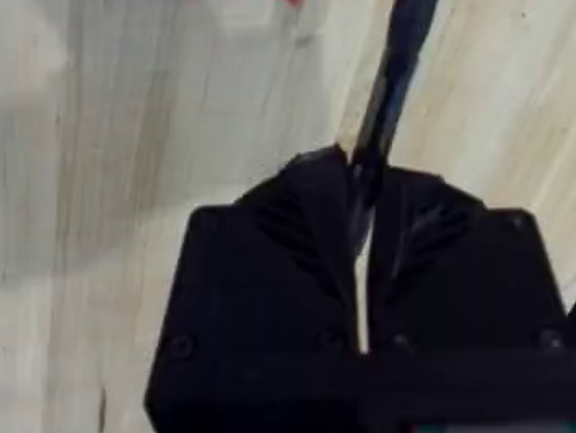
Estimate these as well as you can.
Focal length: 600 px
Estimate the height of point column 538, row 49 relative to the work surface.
0.0 centimeters.
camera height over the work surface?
24.8 centimeters.
